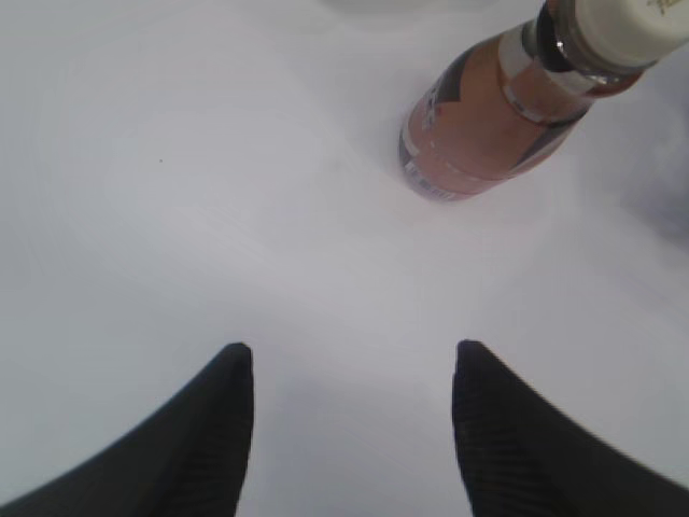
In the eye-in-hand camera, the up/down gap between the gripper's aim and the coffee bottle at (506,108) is 5.0 centimeters up.
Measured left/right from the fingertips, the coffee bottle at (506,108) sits 5.3 centimeters to the right.
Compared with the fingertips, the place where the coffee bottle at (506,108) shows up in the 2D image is higher.
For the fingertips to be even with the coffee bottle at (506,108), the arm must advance 8.9 centimeters.
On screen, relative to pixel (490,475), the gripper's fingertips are higher.
